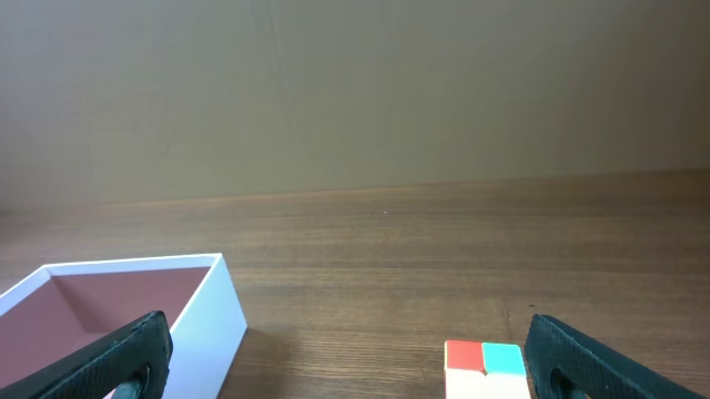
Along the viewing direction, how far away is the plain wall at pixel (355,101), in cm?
57.1 cm
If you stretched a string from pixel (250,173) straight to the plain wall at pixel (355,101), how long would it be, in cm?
23.9 cm
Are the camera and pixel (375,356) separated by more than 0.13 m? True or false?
True
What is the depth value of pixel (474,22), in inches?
19.4 in
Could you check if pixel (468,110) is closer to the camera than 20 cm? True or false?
False
